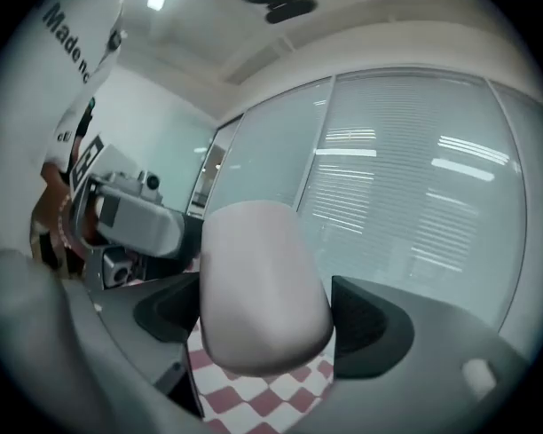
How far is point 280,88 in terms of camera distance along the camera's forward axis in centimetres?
124.2

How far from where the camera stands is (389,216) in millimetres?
449

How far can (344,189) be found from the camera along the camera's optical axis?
591 millimetres

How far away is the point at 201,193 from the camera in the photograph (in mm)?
2681

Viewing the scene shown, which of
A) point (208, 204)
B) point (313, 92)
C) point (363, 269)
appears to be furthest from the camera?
point (208, 204)

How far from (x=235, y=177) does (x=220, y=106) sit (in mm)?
2416

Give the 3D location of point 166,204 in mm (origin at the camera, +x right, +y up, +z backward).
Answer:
(-2060, 234, -2229)

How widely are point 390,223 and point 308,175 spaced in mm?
459

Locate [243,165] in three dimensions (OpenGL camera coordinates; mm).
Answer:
(-278, 515, -1276)

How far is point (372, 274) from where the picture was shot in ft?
1.469

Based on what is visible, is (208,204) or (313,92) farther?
(208,204)

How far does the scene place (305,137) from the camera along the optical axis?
32.23 inches

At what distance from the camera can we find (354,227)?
53.4cm

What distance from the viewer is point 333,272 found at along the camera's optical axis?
1.794ft

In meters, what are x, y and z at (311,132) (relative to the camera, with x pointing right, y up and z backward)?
(0.271, 0.559, -0.787)

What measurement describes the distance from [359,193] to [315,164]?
0.955 ft

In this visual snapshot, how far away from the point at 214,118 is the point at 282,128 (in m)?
2.316

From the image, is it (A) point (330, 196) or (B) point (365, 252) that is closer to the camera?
(B) point (365, 252)

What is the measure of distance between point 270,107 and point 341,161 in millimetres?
1194

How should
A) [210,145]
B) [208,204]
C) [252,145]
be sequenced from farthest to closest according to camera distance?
[210,145] > [208,204] > [252,145]

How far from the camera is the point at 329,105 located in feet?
2.379

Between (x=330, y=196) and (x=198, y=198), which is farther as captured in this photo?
(x=198, y=198)

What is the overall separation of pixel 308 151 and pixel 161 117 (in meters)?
2.791
